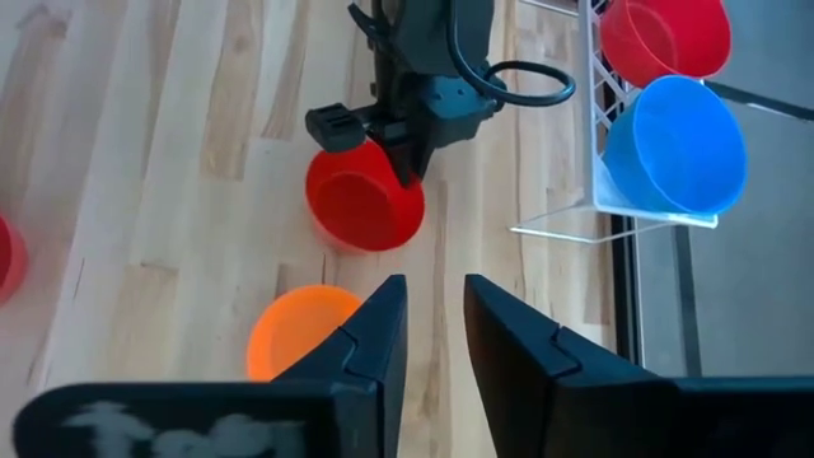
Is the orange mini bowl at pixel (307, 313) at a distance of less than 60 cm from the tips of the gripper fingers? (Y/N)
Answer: Y.
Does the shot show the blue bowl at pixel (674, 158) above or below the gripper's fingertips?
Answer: Above.
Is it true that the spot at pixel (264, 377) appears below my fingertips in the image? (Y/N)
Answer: Y.
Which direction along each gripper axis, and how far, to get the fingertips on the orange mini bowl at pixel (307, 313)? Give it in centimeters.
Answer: 10.6 cm to the left, then 16.4 cm down, then 25.2 cm forward.
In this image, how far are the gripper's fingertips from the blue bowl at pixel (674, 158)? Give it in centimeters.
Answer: Approximately 37.1 cm.
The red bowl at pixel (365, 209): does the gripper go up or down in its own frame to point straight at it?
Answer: Down.
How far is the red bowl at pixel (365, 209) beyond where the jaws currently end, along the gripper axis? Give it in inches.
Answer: Approximately 12.5 in.
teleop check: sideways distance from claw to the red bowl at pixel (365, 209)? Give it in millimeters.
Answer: 53 mm to the left.
